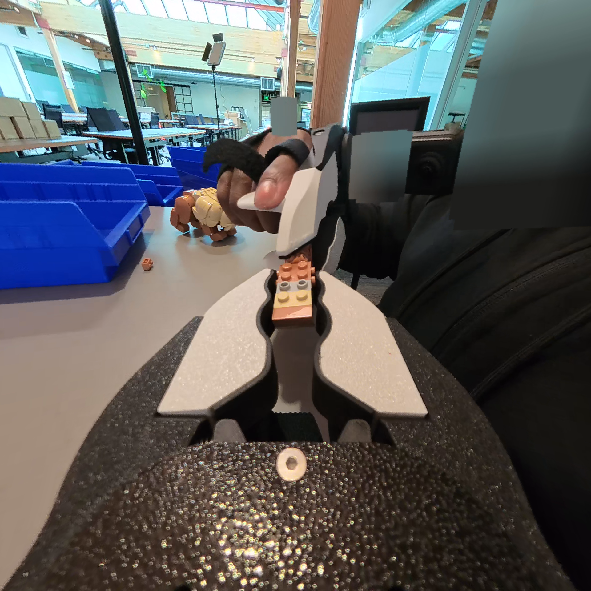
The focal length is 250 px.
### Determine the distance from the point at (459, 1) to the grey table located at (96, 335).
A. 3109 mm B. 12528 mm C. 7872 mm D. 4947 mm
D

### Give me the difference in range between the point at (18, 519) and the small brick assembly located at (292, 302), the first being farther.
27 mm

### depth from camera for the point at (63, 28)
A. 4653 mm B. 2033 mm C. 3076 mm
A

